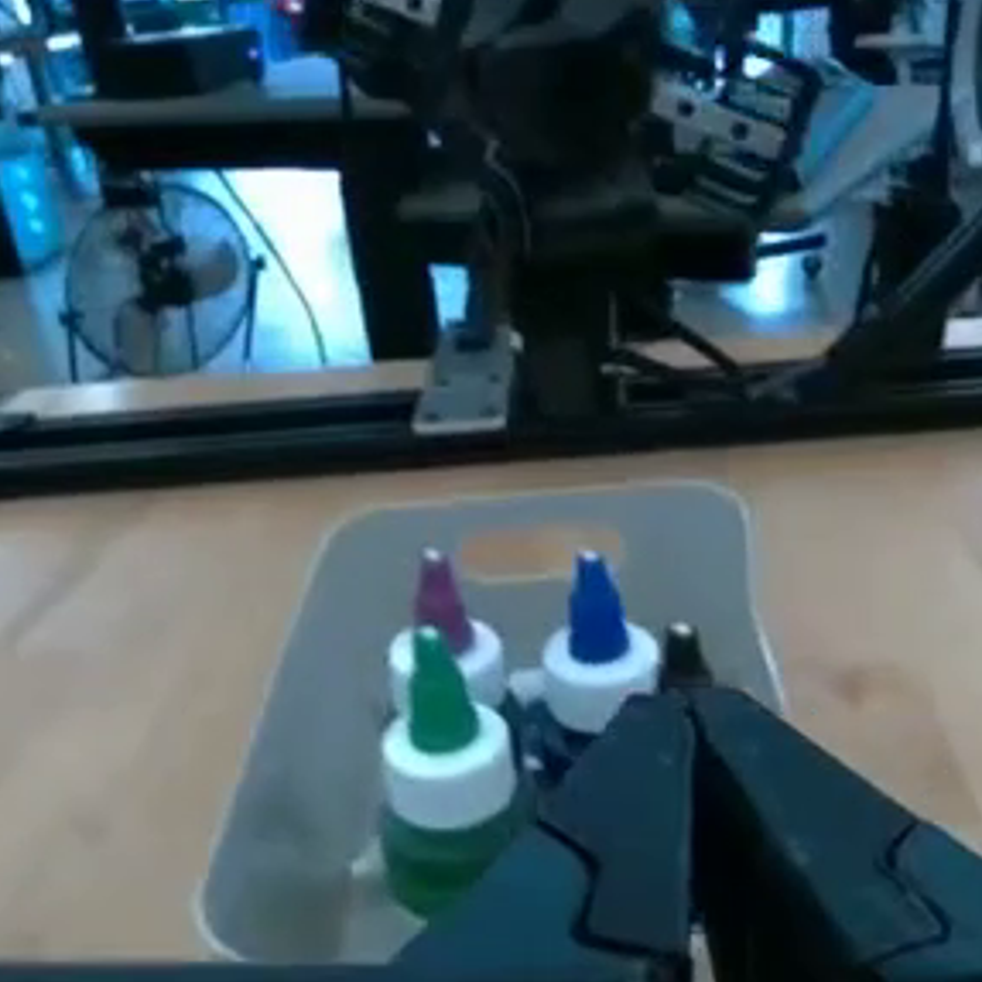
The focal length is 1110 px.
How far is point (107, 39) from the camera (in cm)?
103.1
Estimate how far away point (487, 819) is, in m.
0.23
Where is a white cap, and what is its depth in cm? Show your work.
Location: (446, 788)
Edges: (386, 781), (511, 759)
Span in the image = √((511 − 386)² + (781 − 759)²) = 127 px
Actual span ≈ 2.6 cm
Distance = focal length × actual span ÷ span in the image = 1110 × 2.6 ÷ 127 = 22.7 cm
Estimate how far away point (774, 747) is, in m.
0.09
